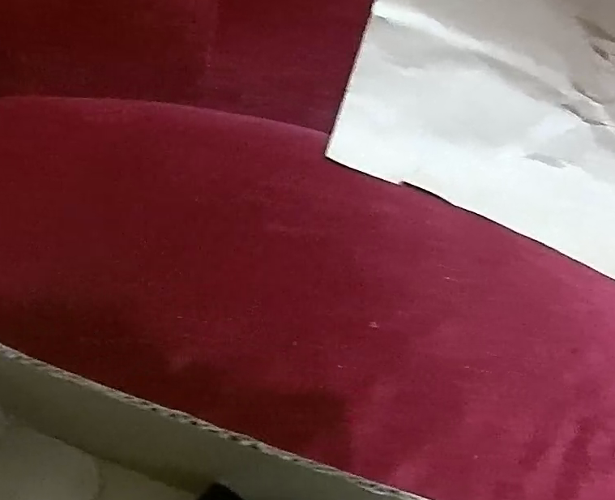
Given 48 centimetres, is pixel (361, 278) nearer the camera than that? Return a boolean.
True
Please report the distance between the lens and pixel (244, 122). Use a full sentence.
The scene depth at pixel (244, 122) is 38.5 centimetres.
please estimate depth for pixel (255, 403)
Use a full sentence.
The range from the camera to pixel (255, 403) is 21.5 centimetres.
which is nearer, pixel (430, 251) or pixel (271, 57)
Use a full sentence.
Comparing pixel (430, 251) and pixel (271, 57), the smaller distance from the camera belongs to pixel (430, 251).
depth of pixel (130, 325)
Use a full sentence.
From the lens, pixel (130, 325) is about 23.5 centimetres away.
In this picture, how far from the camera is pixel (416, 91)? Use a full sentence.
The camera is separated from pixel (416, 91) by 34.7 centimetres.
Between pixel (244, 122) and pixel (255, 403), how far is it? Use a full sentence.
The distance separating pixel (255, 403) and pixel (244, 122) is roughly 24.1 centimetres.
